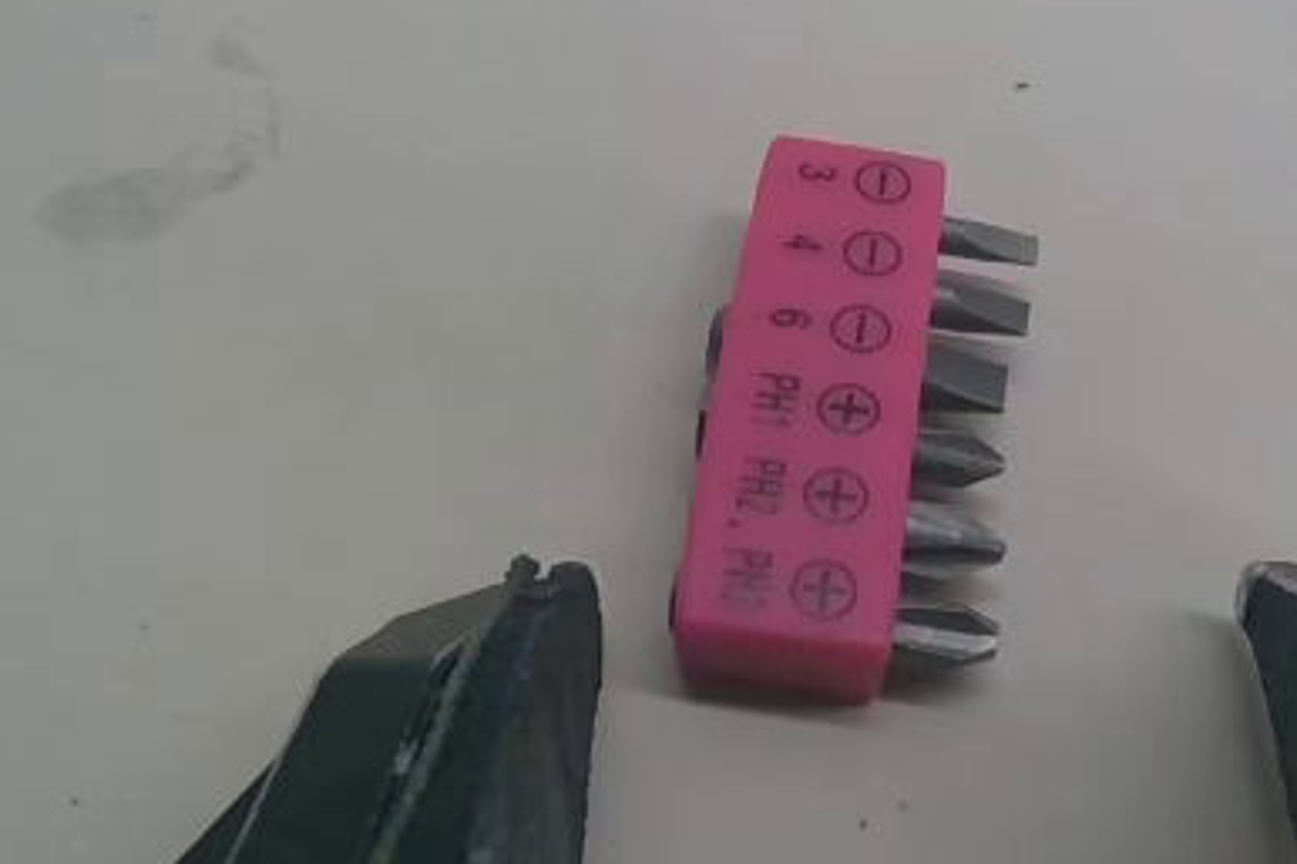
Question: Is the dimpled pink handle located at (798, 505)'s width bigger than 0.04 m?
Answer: No

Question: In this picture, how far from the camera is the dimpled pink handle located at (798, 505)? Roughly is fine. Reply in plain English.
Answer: The dimpled pink handle located at (798, 505) lies at roughly 9 cm from the camera.

